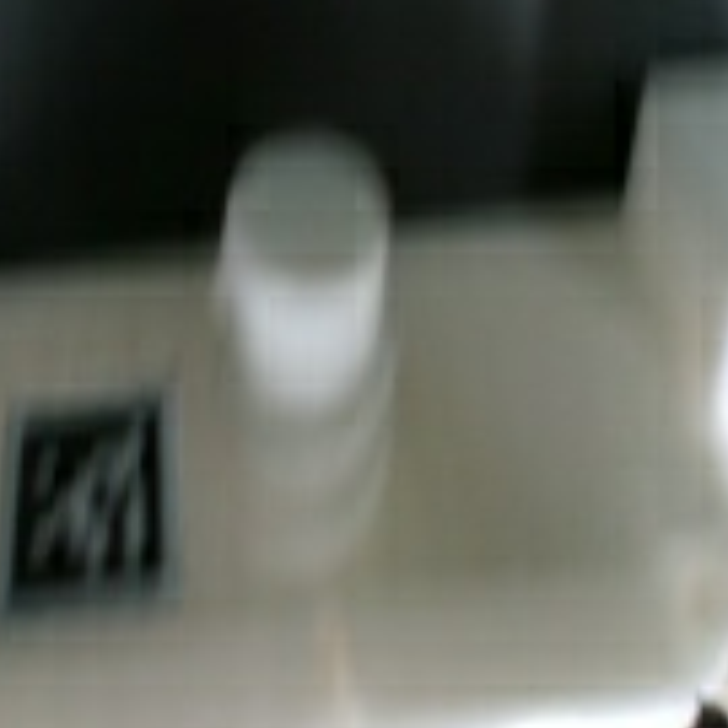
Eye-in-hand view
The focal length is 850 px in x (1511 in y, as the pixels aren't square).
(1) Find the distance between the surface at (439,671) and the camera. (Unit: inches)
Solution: Approx. 4.3 inches
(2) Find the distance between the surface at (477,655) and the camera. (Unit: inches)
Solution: Approx. 4.3 inches
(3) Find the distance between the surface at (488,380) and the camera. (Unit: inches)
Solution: Approx. 5.2 inches
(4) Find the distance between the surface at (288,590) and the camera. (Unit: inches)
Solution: Approx. 4.4 inches
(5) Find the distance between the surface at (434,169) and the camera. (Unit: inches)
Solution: Approx. 5.6 inches
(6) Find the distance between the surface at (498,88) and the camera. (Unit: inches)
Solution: Approx. 5.5 inches
